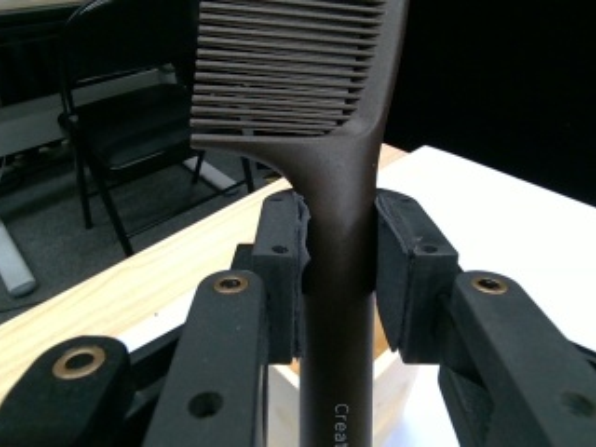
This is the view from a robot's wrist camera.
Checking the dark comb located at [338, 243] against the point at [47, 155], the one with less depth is the dark comb located at [338, 243].
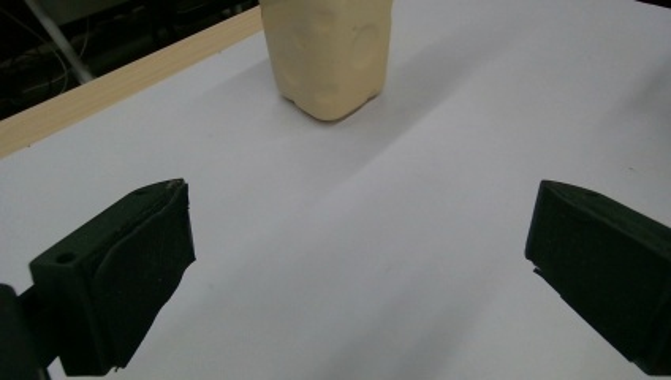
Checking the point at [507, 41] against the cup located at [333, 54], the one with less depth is the cup located at [333, 54].
